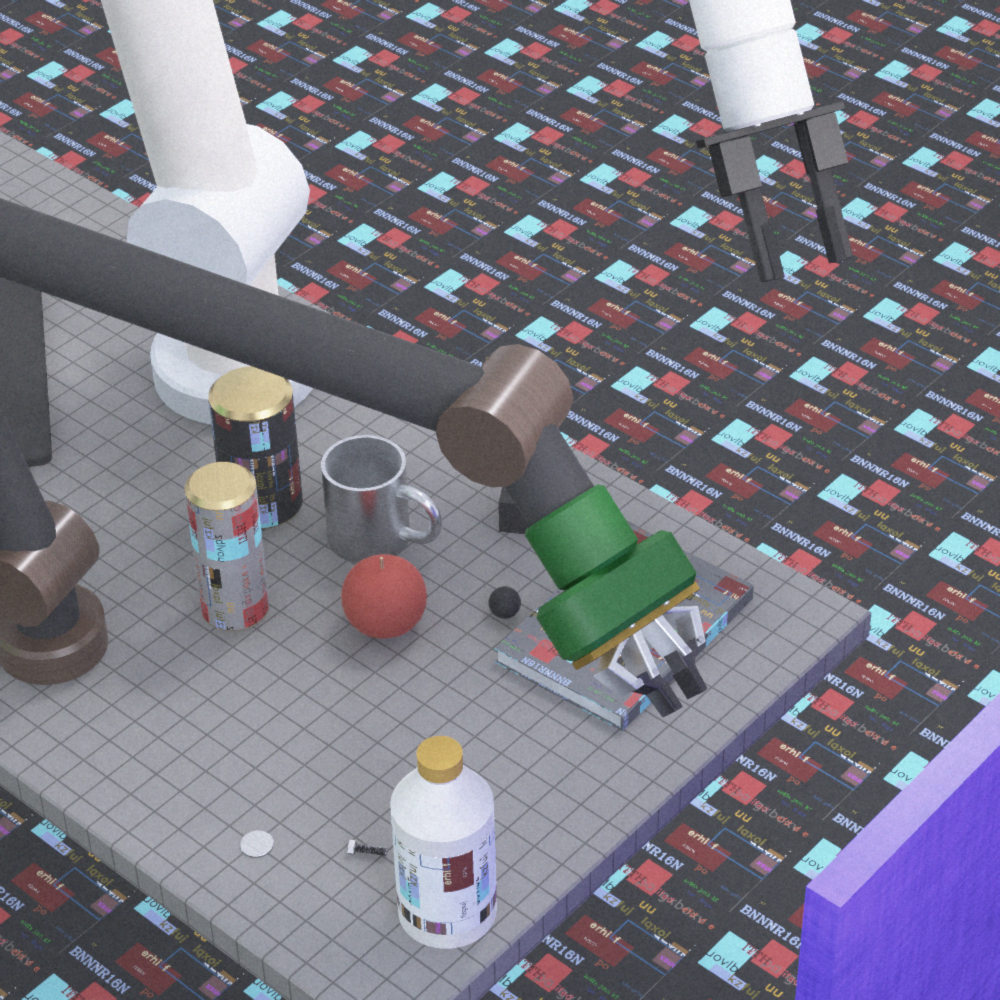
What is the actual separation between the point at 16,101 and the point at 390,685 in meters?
1.97

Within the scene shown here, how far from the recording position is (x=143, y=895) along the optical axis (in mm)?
2568

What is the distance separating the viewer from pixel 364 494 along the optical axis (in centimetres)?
196.7

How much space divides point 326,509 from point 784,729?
2.865ft

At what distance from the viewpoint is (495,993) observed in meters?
2.47

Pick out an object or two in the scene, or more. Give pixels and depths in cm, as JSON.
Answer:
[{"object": "coin", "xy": [256, 844], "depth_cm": 180.1}, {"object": "can", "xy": [227, 545], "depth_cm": 189.8}]

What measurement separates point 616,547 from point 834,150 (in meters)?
0.42

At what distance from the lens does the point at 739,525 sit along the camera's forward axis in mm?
2959

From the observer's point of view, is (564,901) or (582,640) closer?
(582,640)

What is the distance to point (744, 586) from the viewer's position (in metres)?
1.97

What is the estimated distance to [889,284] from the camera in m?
3.29

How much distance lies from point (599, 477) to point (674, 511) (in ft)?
0.24

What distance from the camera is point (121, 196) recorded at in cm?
347.3

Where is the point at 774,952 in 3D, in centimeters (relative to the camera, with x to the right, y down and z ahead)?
(27.0, 44.5, 250.0)

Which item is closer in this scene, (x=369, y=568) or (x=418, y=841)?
(x=418, y=841)

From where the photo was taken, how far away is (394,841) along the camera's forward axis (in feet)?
5.55

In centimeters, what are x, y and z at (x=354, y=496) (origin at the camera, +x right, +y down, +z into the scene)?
(-11.3, -0.3, 196.8)

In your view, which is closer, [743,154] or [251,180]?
[743,154]
